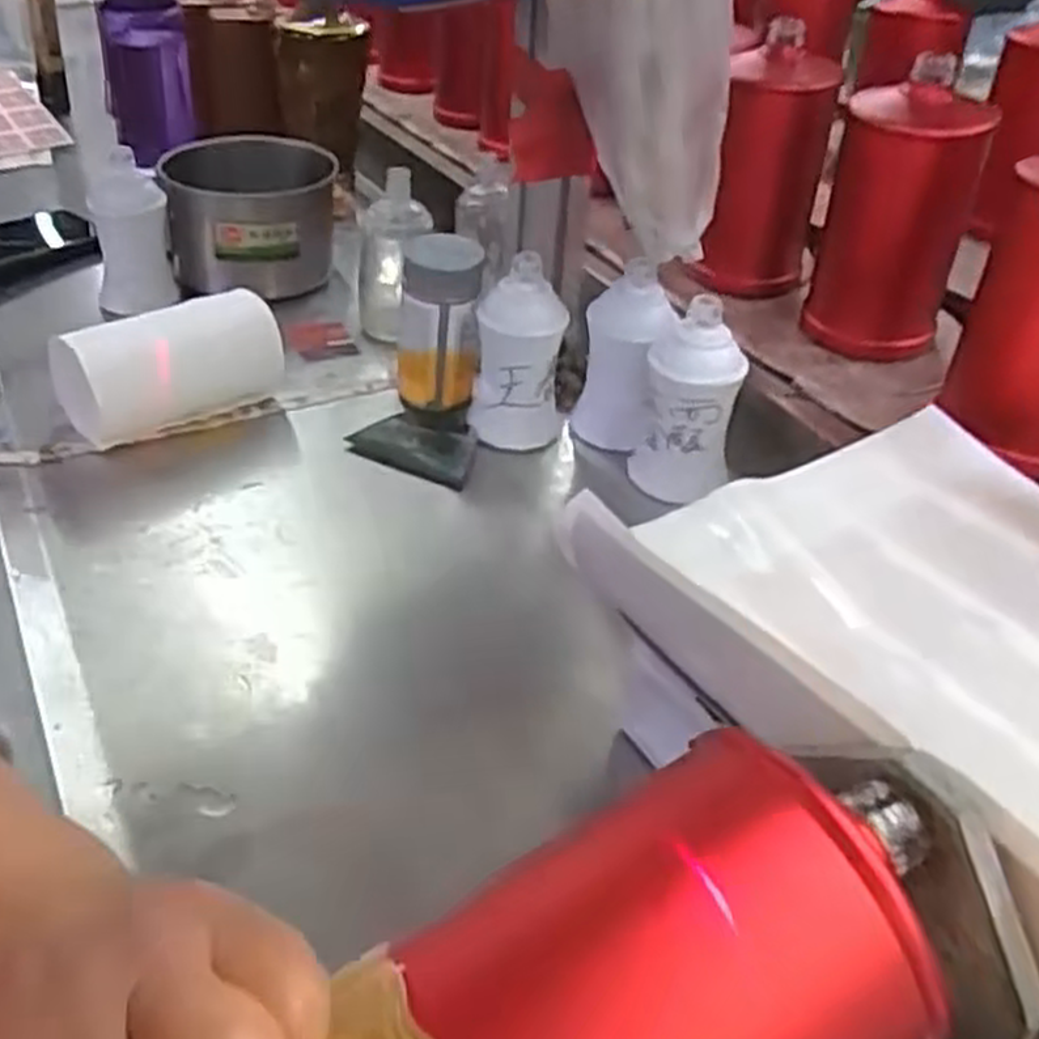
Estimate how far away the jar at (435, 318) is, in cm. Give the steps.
Edge pixels: (445, 232), (430, 419)
True span: about 12.4 cm
Span in pixels = sqrt((445 - 430)^2 + (419 - 232)^2) = 188 px
Focal length: about 1020 px
Distance from the camera = focal length * true span / span in pixels = 1020 * 12.4 / 188 = 67.3 cm
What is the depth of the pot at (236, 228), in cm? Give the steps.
Edge pixels: (157, 178), (337, 178)
True span: about 14.7 cm
Span in pixels = 337 - 157 = 180 px
Distance from the camera = focal length * true span / span in pixels = 1020 * 14.7 / 180 = 83.3 cm
